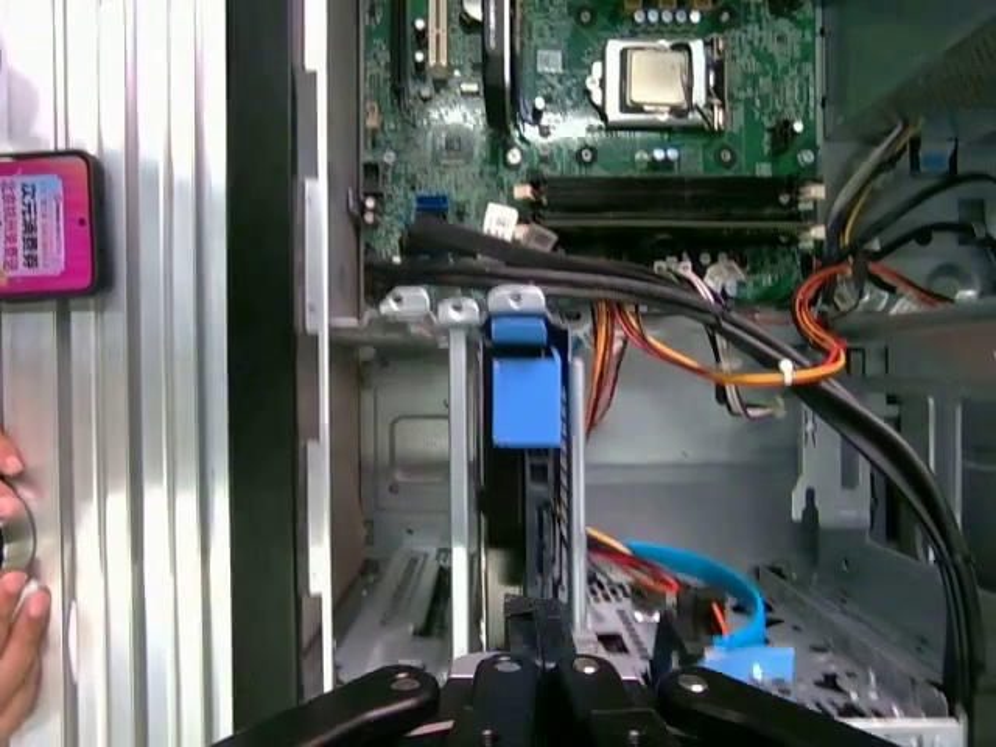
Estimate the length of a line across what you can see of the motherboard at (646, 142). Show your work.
Physical span: about 24.4 cm
Edges: (364, 142), (819, 142)
Span in pixels = 819 - 364 = 455 px
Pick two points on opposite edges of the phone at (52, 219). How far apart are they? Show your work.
Physical span: about 7.9 cm
Edges: (52, 153), (52, 298)
Span in pixels = 298 - 153 = 145 px
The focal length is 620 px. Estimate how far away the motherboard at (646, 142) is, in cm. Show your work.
Distance from the camera = focal length * physical span / span in pixels = 620 * 24.4 / 455 = 33.2 cm
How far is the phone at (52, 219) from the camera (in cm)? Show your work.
Distance from the camera = focal length * physical span / span in pixels = 620 * 7.9 / 145 = 33.8 cm
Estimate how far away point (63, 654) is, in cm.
34.6
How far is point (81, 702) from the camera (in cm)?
34.6
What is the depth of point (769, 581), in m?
0.321
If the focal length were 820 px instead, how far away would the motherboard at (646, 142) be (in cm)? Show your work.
Distance from the camera = focal length * physical span / span in pixels = 820 * 24.4 / 455 = 44.0 cm
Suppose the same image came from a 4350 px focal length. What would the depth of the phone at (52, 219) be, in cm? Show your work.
Distance from the camera = focal length * physical span / span in pixels = 4350 * 7.9 / 145 = 237.0 cm
